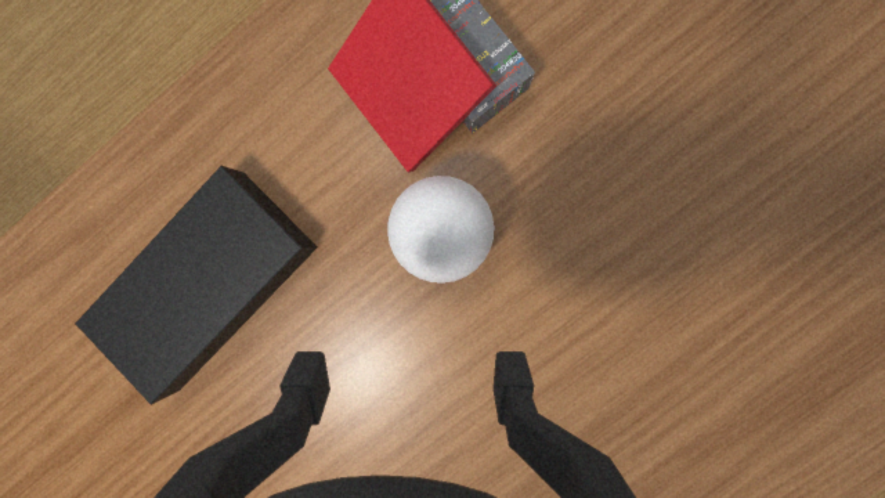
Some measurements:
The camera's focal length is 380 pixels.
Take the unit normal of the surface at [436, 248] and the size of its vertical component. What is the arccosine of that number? Approximately 21°.
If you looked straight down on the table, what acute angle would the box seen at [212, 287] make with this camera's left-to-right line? Approximately 45°.
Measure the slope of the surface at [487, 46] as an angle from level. Approximately 0°.
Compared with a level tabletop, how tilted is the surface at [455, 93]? Approximately 28°.
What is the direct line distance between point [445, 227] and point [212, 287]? Approximately 169 mm.
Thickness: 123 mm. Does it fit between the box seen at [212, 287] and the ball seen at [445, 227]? No.
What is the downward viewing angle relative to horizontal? Approximately 86°.
